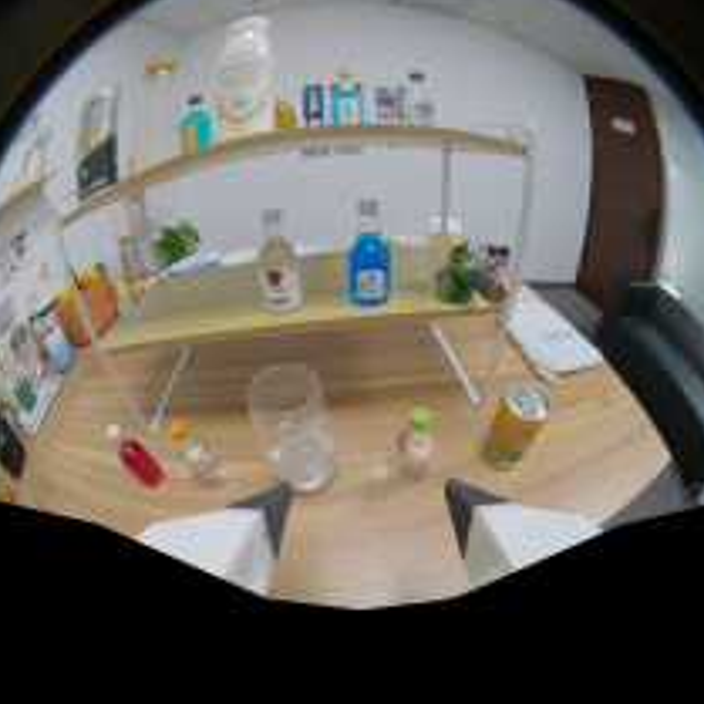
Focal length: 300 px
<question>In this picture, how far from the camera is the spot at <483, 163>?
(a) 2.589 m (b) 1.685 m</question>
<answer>(b)</answer>
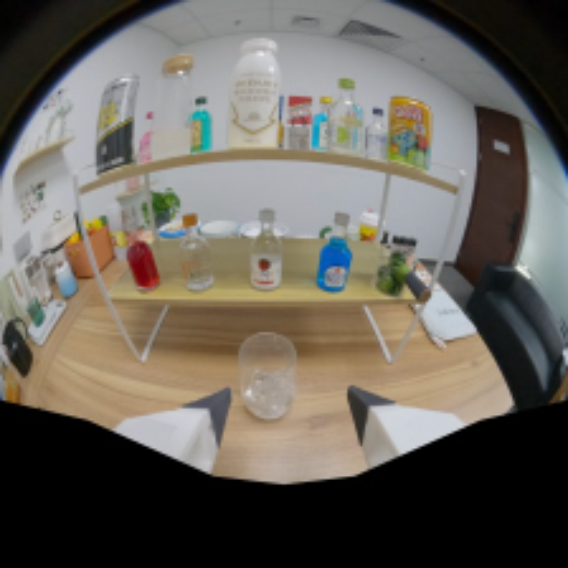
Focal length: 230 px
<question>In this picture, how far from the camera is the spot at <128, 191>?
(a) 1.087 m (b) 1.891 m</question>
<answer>(a)</answer>
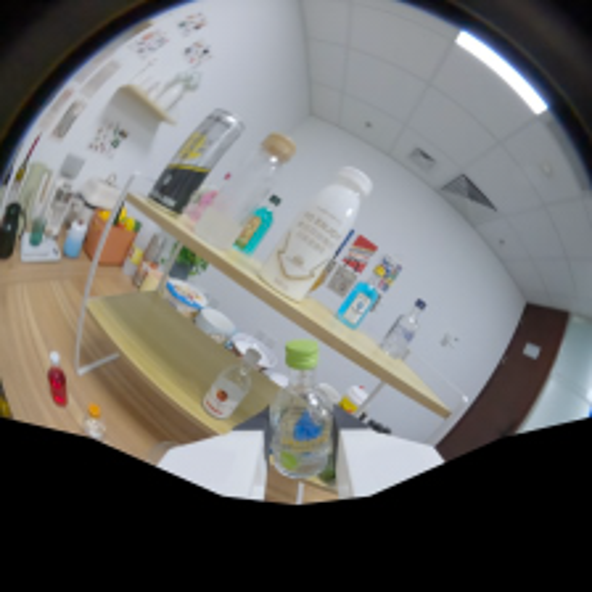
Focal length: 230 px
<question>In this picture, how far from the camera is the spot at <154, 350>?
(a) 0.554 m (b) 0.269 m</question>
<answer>(b)</answer>
